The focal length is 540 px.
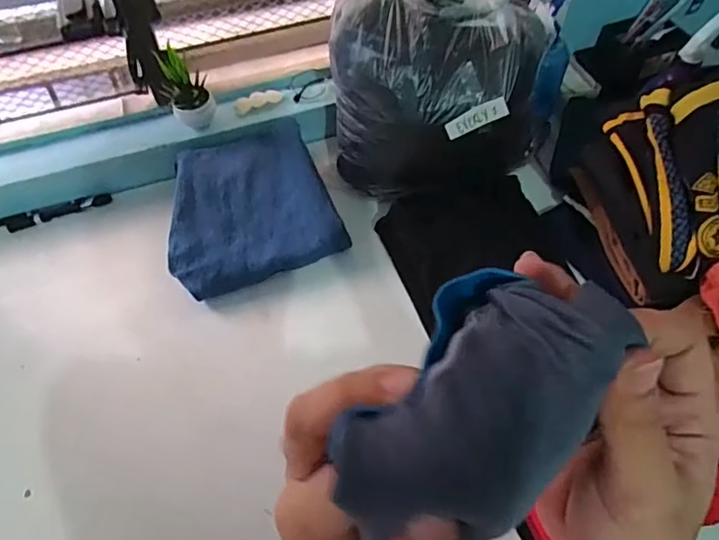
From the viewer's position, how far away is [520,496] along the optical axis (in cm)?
17.0

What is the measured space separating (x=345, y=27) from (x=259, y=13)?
0.829 ft

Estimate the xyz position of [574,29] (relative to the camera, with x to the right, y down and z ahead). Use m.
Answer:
(0.338, -0.378, 0.835)

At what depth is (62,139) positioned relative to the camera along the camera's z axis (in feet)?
2.641

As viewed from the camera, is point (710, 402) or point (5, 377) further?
point (5, 377)

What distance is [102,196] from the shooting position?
0.787 m

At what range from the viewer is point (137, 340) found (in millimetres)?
699

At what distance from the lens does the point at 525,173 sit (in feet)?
2.518

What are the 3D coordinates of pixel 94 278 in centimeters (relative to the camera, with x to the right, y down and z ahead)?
(-36.6, 1.1, 74.1)

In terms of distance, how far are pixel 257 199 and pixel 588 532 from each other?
0.618 meters

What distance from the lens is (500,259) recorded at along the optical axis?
70.7 cm

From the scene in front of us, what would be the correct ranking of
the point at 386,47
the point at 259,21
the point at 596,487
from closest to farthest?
the point at 596,487 → the point at 386,47 → the point at 259,21

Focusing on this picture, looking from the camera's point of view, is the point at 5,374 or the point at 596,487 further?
the point at 5,374

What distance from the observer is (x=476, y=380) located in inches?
6.24

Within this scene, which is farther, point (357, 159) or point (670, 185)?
point (357, 159)

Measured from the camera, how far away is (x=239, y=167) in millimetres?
751

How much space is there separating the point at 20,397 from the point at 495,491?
0.656 m

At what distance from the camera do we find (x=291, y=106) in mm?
788

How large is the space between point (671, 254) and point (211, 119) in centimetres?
60.4

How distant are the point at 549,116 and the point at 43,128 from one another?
0.764 meters

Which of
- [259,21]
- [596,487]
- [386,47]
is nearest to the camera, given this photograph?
[596,487]

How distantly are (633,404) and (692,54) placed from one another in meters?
0.677

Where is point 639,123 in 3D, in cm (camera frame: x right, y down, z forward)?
(30.1, -15.8, 57.7)
